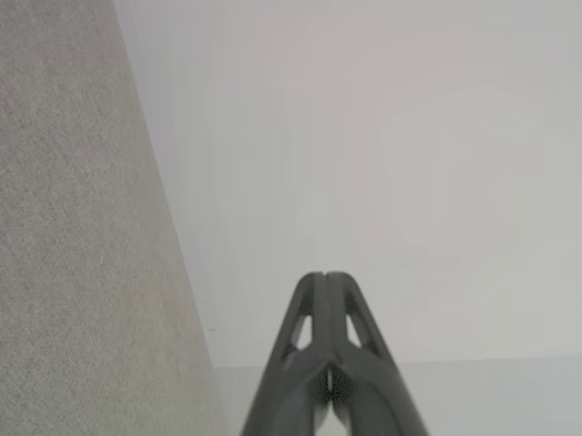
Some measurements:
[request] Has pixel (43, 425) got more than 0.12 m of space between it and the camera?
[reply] yes
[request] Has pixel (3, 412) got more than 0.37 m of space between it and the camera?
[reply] no
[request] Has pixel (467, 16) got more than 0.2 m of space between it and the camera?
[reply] yes
